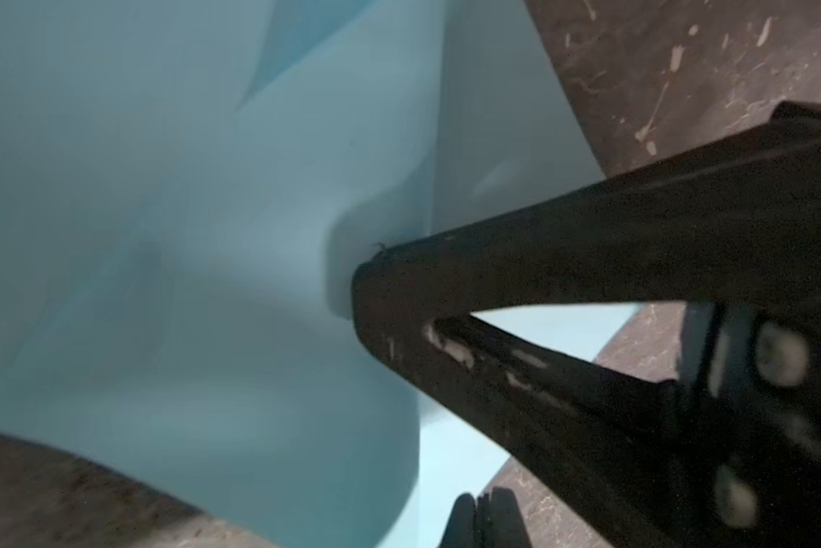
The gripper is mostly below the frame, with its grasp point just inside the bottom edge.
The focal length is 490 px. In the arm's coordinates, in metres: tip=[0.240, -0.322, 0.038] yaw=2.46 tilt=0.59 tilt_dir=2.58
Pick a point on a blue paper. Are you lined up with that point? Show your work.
Blue paper: at (160, 69)
Where the gripper would land: (418, 443)
Error right in the picture ~ -0.035 m
Error up in the picture ~ 0.078 m
Picture right, in the arm's axes = (cos(yaw), sin(yaw)) = (cos(2.46), sin(2.46)) = (-0.777, 0.630)
Picture up, in the arm's axes = (-sin(yaw), cos(yaw)) = (-0.630, -0.777)
Move = error right * picture right + error up * picture up = -0.035 * (-0.777, 0.630) + 0.078 * (-0.630, -0.777) = (-0.022, -0.083) m
New position = tip + move = (0.240, -0.322) + (-0.022, -0.083) = (0.218, -0.405) m
Distance to move = sqrt((-0.022)**2 + (-0.083)**2) = 0.086 m
Lined up (within 0.02 m)? 0.086 >= 0.02, so no
